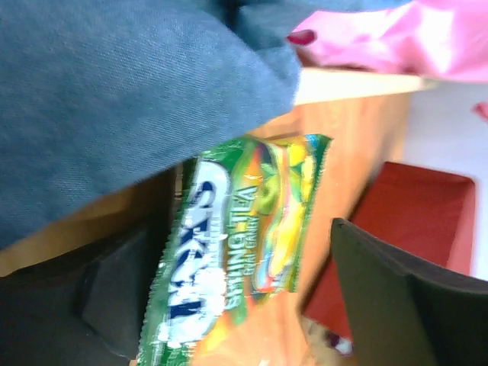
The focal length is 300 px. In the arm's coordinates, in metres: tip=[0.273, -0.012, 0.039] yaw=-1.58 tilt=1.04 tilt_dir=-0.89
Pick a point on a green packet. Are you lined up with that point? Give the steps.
Green packet: pixel (232, 253)
Going straight down, the gripper lands at: (238, 219)
Gap right in the picture ≈ -0.004 m
Gap up in the picture ≈ -0.018 m
Picture right, in the arm's axes = (cos(yaw), sin(yaw)) = (cos(-1.58), sin(-1.58)) = (-0.009, -1.000)
Picture up, in the arm's axes = (-sin(yaw), cos(yaw)) = (1.000, -0.009)
Move = gap right × picture right + gap up × picture up = -0.004 × (-0.009, -1.000) + (-0.018) × (1.000, -0.009) = (-0.018, 0.004) m
Target = tip + move = (0.273, -0.012) + (-0.018, 0.004) = (0.255, -0.008) m
Length of the move = √((-0.018)² + 0.004²) = 0.018 m
Lined up (within 0.02 m)? 0.018 < 0.02, so yes
